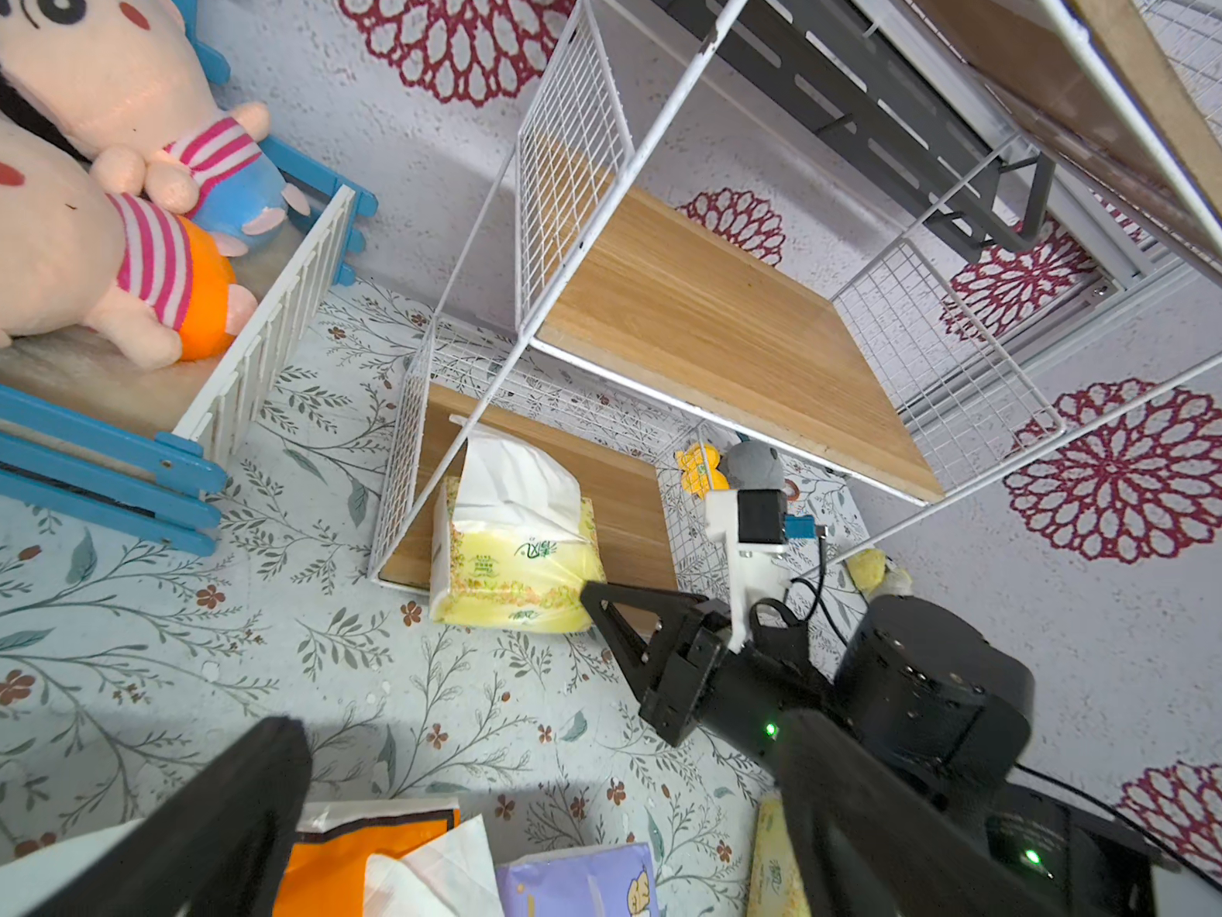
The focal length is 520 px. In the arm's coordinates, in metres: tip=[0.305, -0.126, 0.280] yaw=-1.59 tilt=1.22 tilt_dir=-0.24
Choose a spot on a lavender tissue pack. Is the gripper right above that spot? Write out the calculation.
Lavender tissue pack: pixel (593, 880)
Spot straight below the gripper: (318, 841)
Error right in the picture ≈ 0.147 m
Error up in the picture ≈ -0.012 m
Picture right, in the arm's axes = (cos(yaw), sin(yaw)) = (cos(-1.59), sin(-1.59)) = (-0.019, -1.000)
Picture up, in the arm's axes = (-sin(yaw), cos(yaw)) = (1.000, -0.019)
Move = error right · picture right + error up · picture up = 0.147 · (-0.019, -1.000) + (-0.012) · (1.000, -0.019) = (-0.015, -0.147) m
New position = tip + move = (0.305, -0.126) + (-0.015, -0.147) = (0.290, -0.273) m
Length of the move = √((-0.015)² + (-0.147)²) = 0.148 m
Lined up (within 0.02 m)? 0.148 ≥ 0.02, so no
